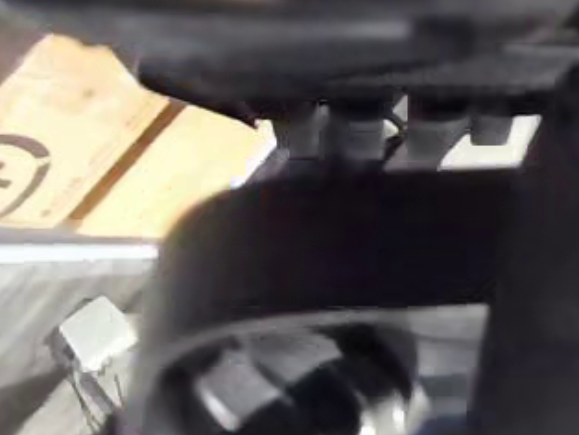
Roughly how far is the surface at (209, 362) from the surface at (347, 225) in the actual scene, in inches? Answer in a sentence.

Measured point to point, the surface at (209, 362) and the surface at (347, 225) are 1.7 inches apart.

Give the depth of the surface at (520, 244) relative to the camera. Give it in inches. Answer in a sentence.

From where the picture was taken, the surface at (520, 244) is about 2.4 inches away.

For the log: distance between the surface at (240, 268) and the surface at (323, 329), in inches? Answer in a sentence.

From the surface at (240, 268) to the surface at (323, 329) it is 1.1 inches.

